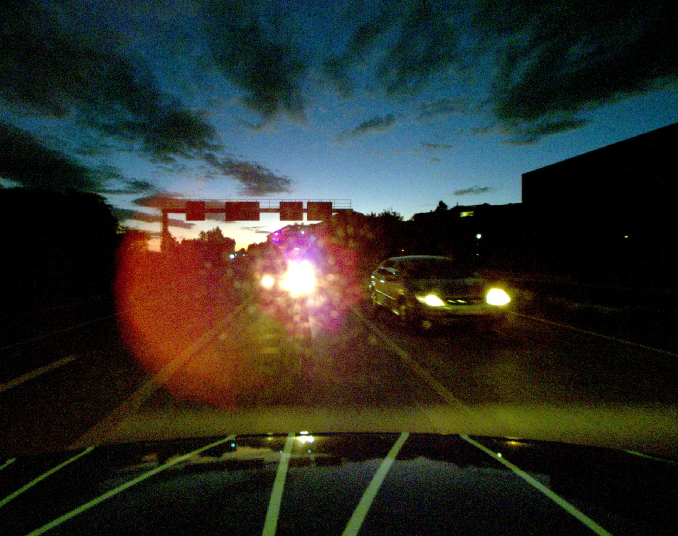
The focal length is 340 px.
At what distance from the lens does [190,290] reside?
17902 millimetres

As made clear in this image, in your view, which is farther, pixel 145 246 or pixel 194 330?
pixel 145 246

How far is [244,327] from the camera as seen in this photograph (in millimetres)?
7982

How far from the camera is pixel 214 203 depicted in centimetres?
3674

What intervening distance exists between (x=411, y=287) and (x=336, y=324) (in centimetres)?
211

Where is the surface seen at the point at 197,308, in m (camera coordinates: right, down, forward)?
(-5.03, 1.43, 11.26)

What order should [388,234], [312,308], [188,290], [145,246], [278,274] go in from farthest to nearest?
[388,234], [145,246], [188,290], [278,274], [312,308]

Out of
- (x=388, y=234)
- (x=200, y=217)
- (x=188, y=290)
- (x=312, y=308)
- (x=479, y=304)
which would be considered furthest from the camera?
(x=388, y=234)

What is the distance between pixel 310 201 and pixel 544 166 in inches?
1731

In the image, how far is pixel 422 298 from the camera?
6.63m

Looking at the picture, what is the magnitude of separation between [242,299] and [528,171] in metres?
65.8

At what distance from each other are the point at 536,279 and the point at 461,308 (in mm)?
5256

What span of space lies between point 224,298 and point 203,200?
26.7m

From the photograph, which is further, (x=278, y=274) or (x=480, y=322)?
(x=278, y=274)

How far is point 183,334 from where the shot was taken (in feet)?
23.7

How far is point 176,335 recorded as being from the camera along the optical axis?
23.6ft

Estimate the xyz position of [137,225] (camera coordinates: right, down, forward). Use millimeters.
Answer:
(-21405, -4493, 32856)

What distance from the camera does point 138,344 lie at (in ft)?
20.9

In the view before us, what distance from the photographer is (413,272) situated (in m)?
9.74

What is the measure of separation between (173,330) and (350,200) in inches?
1318

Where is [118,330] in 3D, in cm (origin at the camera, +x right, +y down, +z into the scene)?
(-549, 156, 765)

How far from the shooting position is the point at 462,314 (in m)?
6.31
